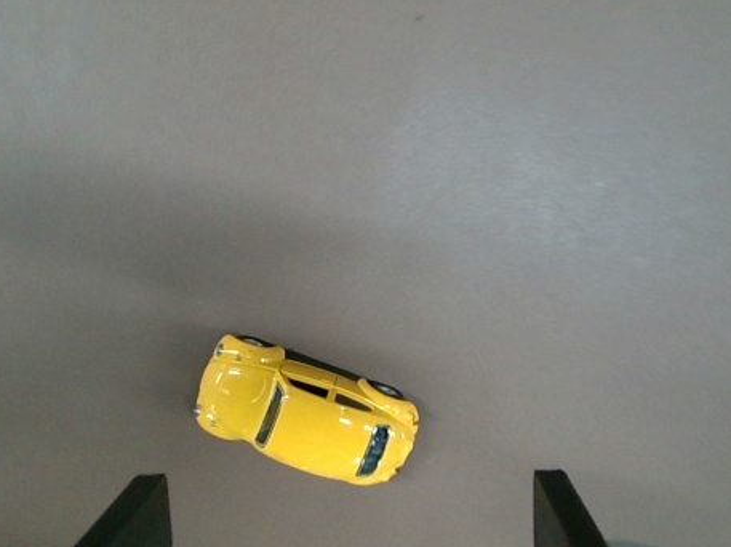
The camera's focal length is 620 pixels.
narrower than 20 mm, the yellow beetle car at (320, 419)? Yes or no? No.
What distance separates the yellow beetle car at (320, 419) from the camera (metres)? It's about 0.267 m away.
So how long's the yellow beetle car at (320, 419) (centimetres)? around 9.9 cm
